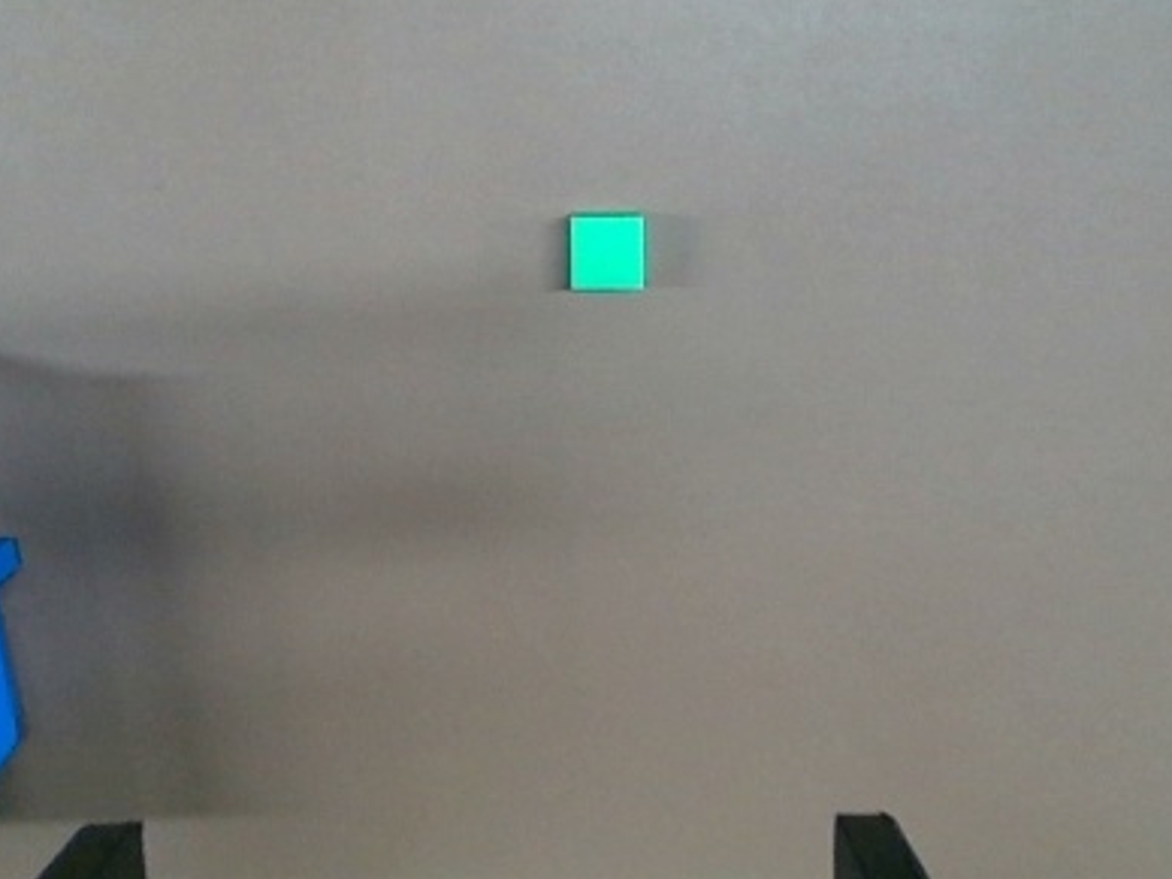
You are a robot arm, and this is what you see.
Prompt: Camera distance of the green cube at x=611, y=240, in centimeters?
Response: 55.7

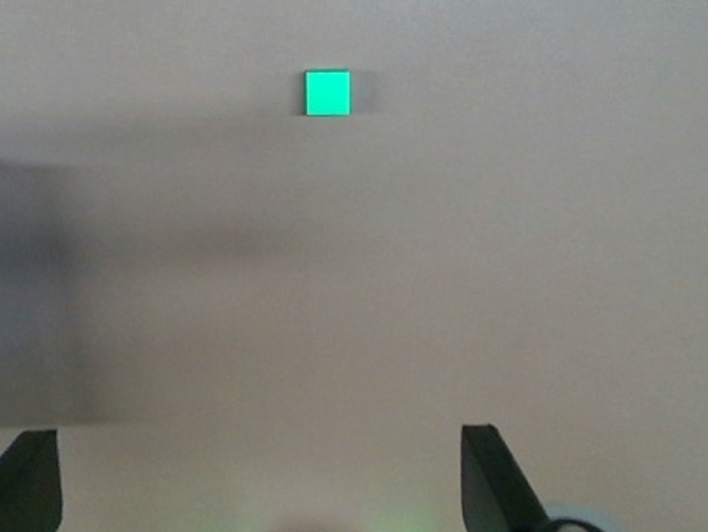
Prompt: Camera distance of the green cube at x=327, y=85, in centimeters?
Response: 55.4

